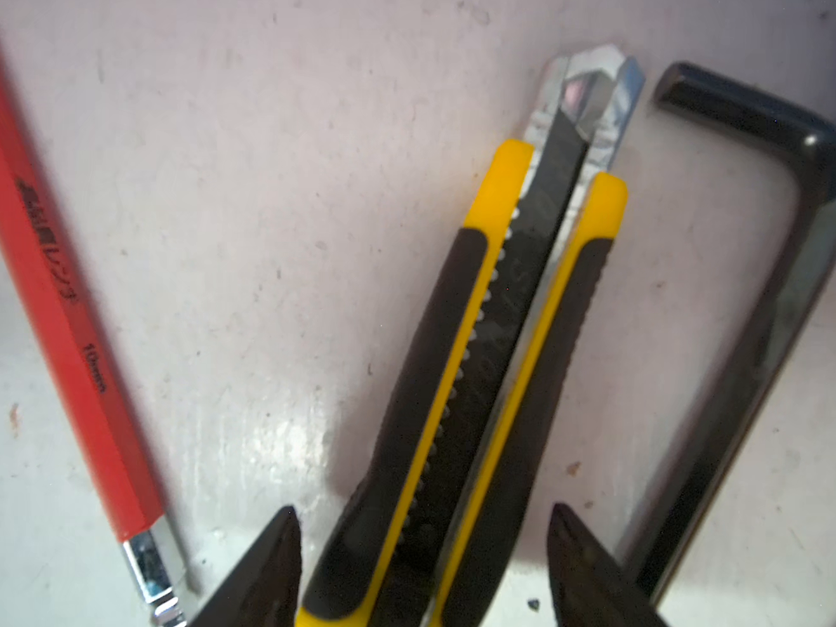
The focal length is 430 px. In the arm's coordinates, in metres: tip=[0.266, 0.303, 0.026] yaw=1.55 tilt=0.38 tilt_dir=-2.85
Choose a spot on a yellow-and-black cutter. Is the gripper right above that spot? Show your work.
Yellow-and-black cutter: pixel (417, 553)
Where the gripper would land: (411, 529)
Gap right in the picture ≈ 0.003 m
Gap up in the picture ≈ 0.002 m
Picture right, in the arm's axes = (cos(yaw), sin(yaw)) = (cos(1.55), sin(1.55)) = (0.021, 1.000)
Picture up, in the arm's axes = (-sin(yaw), cos(yaw)) = (-1.000, 0.021)
Move = gap right · picture right + gap up · picture up = 0.003 · (0.021, 1.000) + 0.002 · (-1.000, 0.021) = (-0.002, 0.003) m
Target = tip + move = (0.266, 0.303) + (-0.002, 0.003) = (0.264, 0.306) m
Length of the move = √((-0.002)² + 0.003²) = 0.004 m
Lined up (within 0.02 m)? 0.004 < 0.02, so yes
